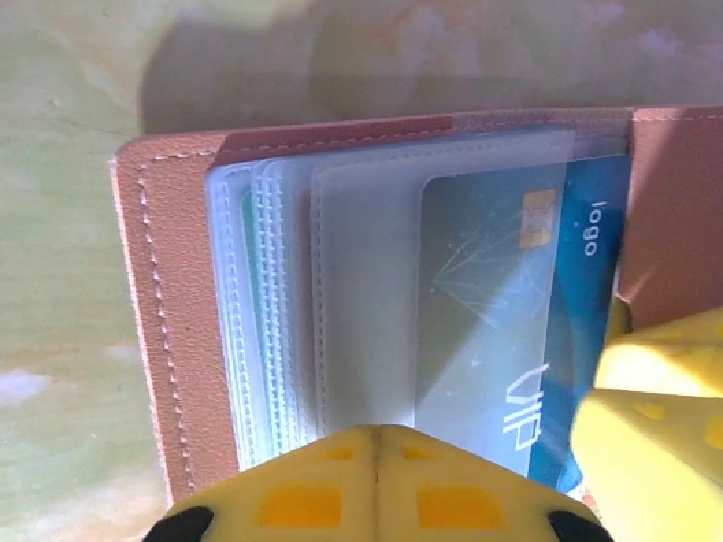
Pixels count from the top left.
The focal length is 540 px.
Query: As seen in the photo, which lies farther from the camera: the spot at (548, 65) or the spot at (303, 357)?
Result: The spot at (548, 65).
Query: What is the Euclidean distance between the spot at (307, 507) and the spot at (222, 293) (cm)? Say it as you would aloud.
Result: Three centimetres.
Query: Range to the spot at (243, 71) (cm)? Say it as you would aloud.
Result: Eight centimetres.
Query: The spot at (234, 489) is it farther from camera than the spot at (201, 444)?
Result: No.
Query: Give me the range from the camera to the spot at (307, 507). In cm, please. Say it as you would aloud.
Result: Seven centimetres.
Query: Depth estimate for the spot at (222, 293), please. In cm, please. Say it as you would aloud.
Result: Nine centimetres.
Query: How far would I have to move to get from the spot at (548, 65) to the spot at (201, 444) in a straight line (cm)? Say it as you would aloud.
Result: Ten centimetres.
